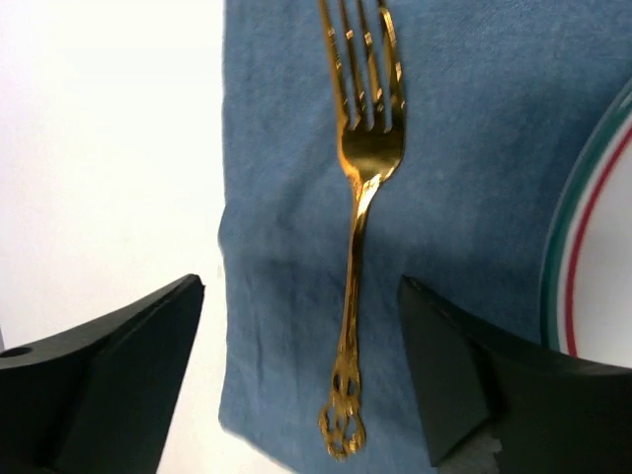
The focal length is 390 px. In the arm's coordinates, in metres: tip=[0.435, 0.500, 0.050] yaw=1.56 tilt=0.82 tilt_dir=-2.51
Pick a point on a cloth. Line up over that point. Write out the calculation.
Cloth: pixel (512, 79)
Where the gripper would land: (327, 271)
Gap right in the picture ≈ 0.064 m
Gap up in the picture ≈ 0.072 m
Picture right, in the arm's axes = (cos(yaw), sin(yaw)) = (cos(1.56), sin(1.56)) = (0.011, 1.000)
Picture up, in the arm's axes = (-sin(yaw), cos(yaw)) = (-1.000, 0.011)
Move = gap right × picture right + gap up × picture up = 0.064 × (0.011, 1.000) + 0.072 × (-1.000, 0.011) = (-0.071, 0.065) m
Goal = tip + move = (0.435, 0.500) + (-0.071, 0.065) = (0.364, 0.565) m
Length of the move = √((-0.071)² + 0.065²) = 0.096 m
Lined up to begin with (within 0.02 m)? 0.096 ≥ 0.02, so no
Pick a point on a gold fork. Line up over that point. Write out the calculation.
Gold fork: pixel (369, 145)
Where the gripper would land: (327, 271)
Gap right in the picture ≈ 0.019 m
Gap up in the picture ≈ 0.052 m
Picture right, in the arm's axes = (cos(yaw), sin(yaw)) = (cos(1.56), sin(1.56)) = (0.011, 1.000)
Picture up, in the arm's axes = (-sin(yaw), cos(yaw)) = (-1.000, 0.011)
Move = gap right × picture right + gap up × picture up = 0.019 × (0.011, 1.000) + 0.052 × (-1.000, 0.011) = (-0.052, 0.020) m
Goal = tip + move = (0.435, 0.500) + (-0.052, 0.020) = (0.383, 0.520) m
Length of the move = √((-0.052)² + 0.020²) = 0.056 m
Lined up to begin with (within 0.02 m)? 0.056 ≥ 0.02, so no
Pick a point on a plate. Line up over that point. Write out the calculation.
Plate: pixel (587, 269)
Where the gripper would land: (327, 271)
Gap right in the picture ≈ 0.090 m
Gap up in the picture ≈ 0.020 m
Picture right, in the arm's axes = (cos(yaw), sin(yaw)) = (cos(1.56), sin(1.56)) = (0.011, 1.000)
Picture up, in the arm's axes = (-sin(yaw), cos(yaw)) = (-1.000, 0.011)
Move = gap right × picture right + gap up × picture up = 0.090 × (0.011, 1.000) + 0.020 × (-1.000, 0.011) = (-0.019, 0.090) m
Goal = tip + move = (0.435, 0.500) + (-0.019, 0.090) = (0.416, 0.590) m
Length of the move = √((-0.019)² + 0.090²) = 0.092 m
Lined up to begin with (within 0.02 m)? 0.092 ≥ 0.02, so no
